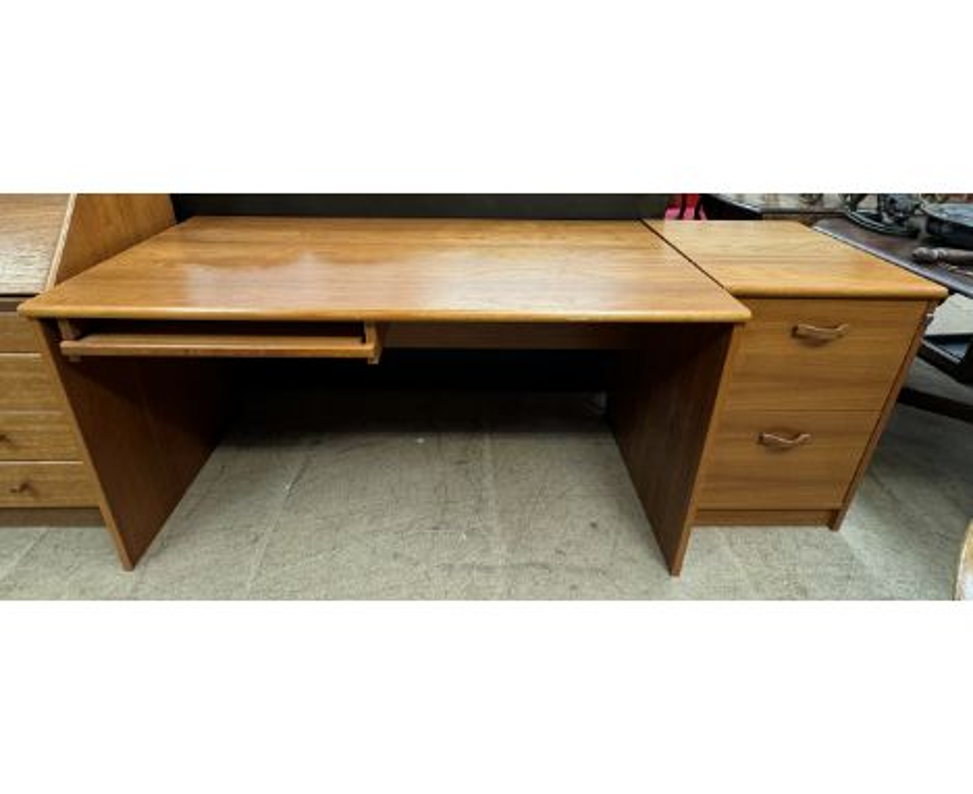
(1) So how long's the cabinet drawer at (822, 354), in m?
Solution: 0.42 metres
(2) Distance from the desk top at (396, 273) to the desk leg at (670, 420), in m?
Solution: 0.76 metres
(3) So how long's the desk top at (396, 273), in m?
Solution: 1.57 metres
